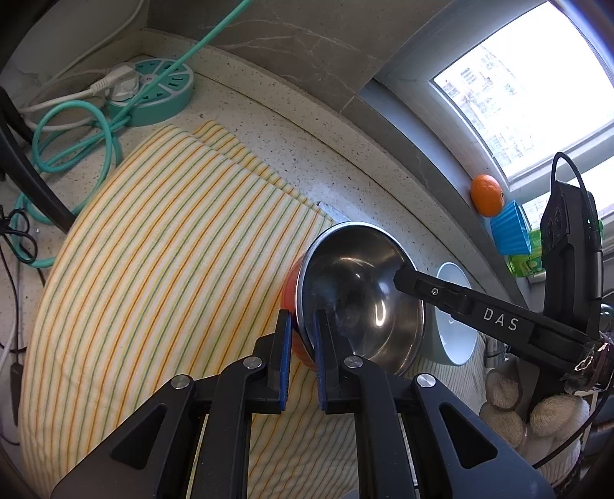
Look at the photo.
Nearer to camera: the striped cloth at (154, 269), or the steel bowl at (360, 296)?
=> the striped cloth
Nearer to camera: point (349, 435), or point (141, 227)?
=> point (141, 227)
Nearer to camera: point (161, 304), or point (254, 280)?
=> point (161, 304)
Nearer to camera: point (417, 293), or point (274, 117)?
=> point (417, 293)
